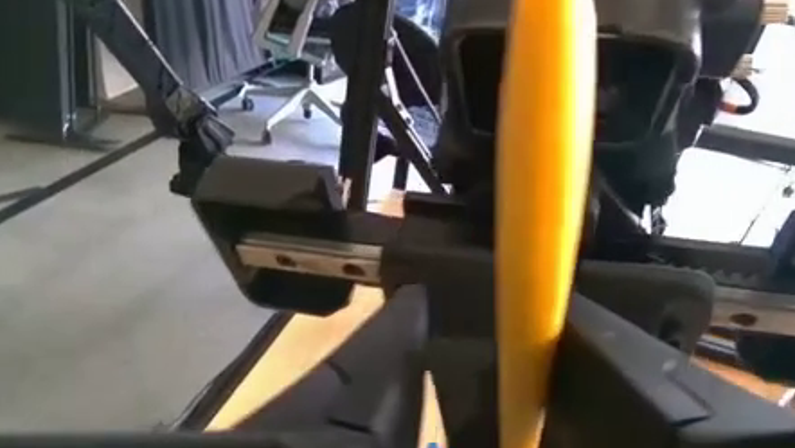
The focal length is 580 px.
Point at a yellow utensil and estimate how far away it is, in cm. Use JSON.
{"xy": [547, 116], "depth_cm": 7.3}
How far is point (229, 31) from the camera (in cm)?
316.7
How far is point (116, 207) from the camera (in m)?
2.259
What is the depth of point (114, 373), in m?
1.588
